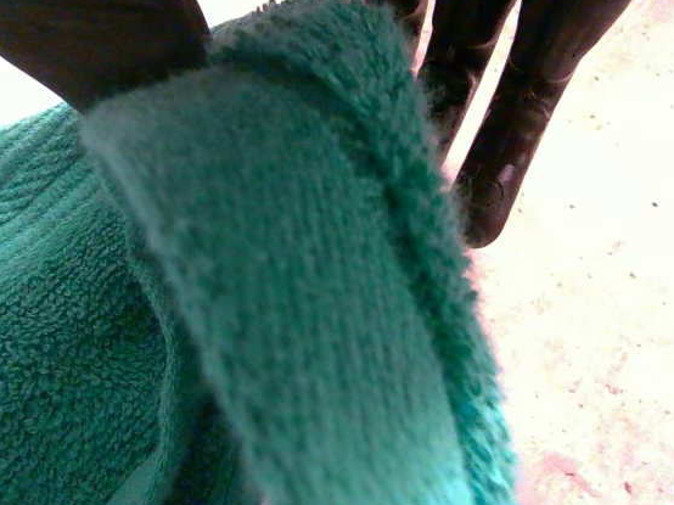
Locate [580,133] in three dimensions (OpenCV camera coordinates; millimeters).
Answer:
(396, -194, 776)

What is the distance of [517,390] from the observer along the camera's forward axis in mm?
661

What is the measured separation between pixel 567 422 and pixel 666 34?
661mm

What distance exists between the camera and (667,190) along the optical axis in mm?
716

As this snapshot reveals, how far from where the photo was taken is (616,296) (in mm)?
681

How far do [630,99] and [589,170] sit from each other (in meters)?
0.15

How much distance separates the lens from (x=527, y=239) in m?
0.73

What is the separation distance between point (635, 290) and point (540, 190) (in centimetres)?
19.6

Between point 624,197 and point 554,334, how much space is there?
9.49 inches

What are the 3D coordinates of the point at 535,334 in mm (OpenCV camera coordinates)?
(279, 114, 683)

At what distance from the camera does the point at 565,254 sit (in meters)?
0.71

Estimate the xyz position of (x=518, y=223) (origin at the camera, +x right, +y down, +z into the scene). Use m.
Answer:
(0.281, -0.046, 0.746)

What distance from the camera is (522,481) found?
0.62 metres

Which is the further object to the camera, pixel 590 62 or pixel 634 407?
pixel 590 62

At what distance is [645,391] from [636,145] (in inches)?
14.68

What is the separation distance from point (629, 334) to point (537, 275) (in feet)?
0.46

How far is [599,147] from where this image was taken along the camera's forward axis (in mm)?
760

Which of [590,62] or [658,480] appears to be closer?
[658,480]

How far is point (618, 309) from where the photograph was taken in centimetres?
67.3

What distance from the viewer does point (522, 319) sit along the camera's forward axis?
694mm
